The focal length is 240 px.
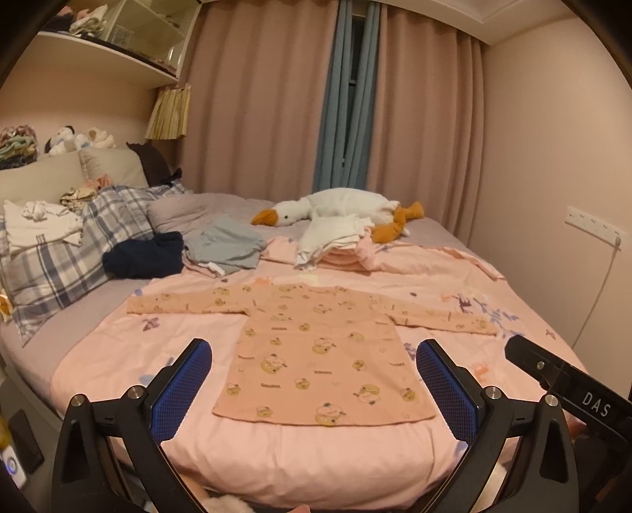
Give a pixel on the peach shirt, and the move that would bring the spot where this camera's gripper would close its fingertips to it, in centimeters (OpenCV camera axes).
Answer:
(320,347), offset (1.1, 12.1, 35.5)

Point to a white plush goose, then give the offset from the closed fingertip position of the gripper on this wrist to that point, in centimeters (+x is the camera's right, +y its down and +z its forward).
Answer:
(340, 207), offset (12.3, -34.6, 103.2)

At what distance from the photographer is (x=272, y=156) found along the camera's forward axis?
1.548 meters

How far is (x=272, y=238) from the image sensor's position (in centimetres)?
94.4

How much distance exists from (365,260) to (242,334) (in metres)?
0.508

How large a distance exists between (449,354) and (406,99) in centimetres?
168.1

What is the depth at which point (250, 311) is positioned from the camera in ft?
1.910

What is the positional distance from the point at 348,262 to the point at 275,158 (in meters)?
1.082

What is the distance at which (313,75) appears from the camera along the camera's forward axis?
1.290m

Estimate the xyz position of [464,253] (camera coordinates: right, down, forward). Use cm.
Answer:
(68.8, -8.1, 97.5)

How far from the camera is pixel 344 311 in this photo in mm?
639

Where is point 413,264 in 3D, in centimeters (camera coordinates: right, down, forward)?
(39.0, -2.6, 91.5)

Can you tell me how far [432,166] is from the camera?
1.523 m

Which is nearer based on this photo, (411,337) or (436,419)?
(436,419)

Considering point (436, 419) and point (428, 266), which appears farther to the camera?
point (428, 266)

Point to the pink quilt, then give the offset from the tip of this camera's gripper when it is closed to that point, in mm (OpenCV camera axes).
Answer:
(277,450), offset (-53, 217, 145)

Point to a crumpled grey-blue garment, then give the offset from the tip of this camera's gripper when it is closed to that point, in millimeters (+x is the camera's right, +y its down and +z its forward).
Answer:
[227,245], offset (-314, -130, 708)

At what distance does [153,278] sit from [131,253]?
0.401 ft

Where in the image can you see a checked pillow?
(79, 253)

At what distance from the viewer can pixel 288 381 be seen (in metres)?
0.397

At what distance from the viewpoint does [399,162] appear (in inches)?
59.99
